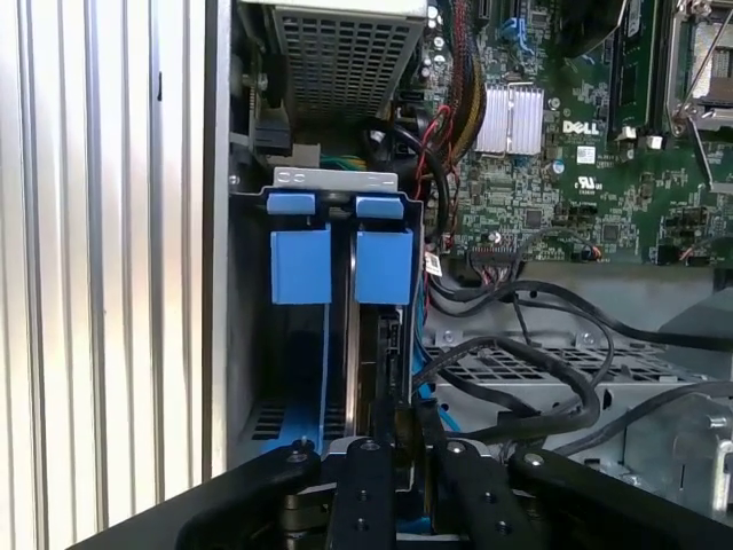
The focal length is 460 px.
Q1. Depth reading at the point at (509, 202)?
A1. Depth: 0.309 meters.

Q2. Under 0.14 meters from the camera, the point at (155, 470)? Return a boolean.
A2. false

Q3. Quick one: the point at (167, 352) nearer the lens than the point at (613, 390)? Return a boolean.
A3. false

Q4. Taking 0.2 meters as the threshold, is the point at (211, 40) beyond it from the camera? Return a boolean.
A4. false

Q5. Along the viewing direction, how far away is the point at (649, 54)?
A5. About 0.281 meters.

Q6. I'd like the distance from the camera to the point at (543, 344).
A6. It's 0.333 meters away.

